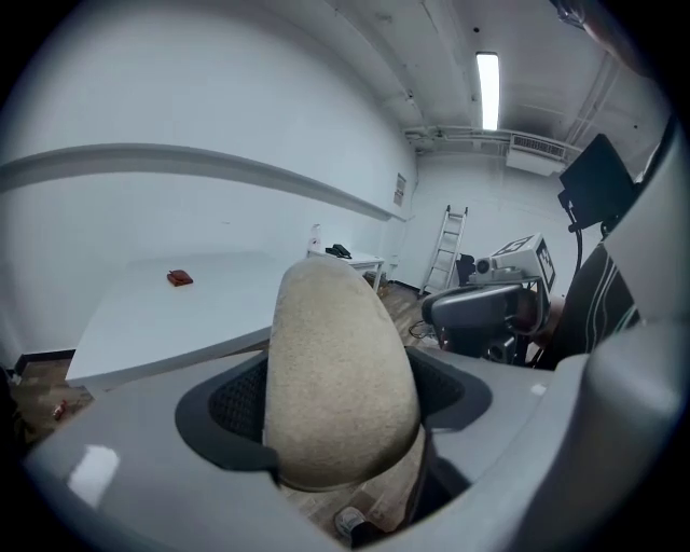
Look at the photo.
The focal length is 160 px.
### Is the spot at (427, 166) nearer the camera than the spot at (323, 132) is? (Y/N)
N

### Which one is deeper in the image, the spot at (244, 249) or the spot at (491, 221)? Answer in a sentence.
Out of the spot at (491, 221) and the spot at (244, 249), the one further from the camera is the spot at (491, 221).

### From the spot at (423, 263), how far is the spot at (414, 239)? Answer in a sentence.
The real-world distance between the spot at (423, 263) and the spot at (414, 239) is approximately 56 centimetres.

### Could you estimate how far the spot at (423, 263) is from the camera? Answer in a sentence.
The spot at (423, 263) is at a depth of 332 centimetres.

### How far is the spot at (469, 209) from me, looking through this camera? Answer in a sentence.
The spot at (469, 209) sits 268 centimetres from the camera.

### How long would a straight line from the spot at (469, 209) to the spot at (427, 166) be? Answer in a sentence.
The vector from the spot at (469, 209) to the spot at (427, 166) has a length of 136 centimetres.

